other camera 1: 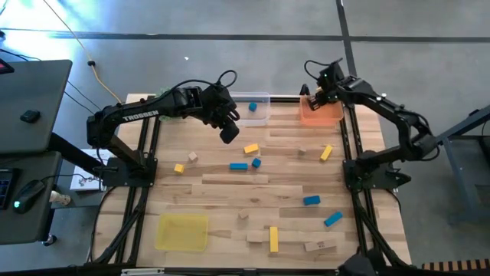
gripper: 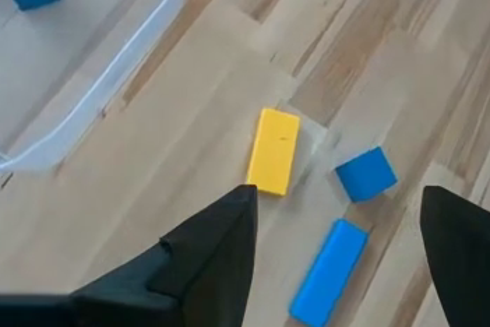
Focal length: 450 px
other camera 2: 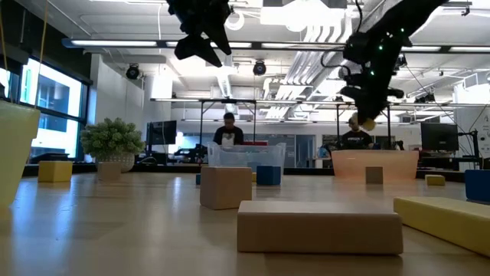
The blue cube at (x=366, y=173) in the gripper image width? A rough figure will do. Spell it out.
four centimetres
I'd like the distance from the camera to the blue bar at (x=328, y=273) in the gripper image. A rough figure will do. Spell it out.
thirty-two centimetres
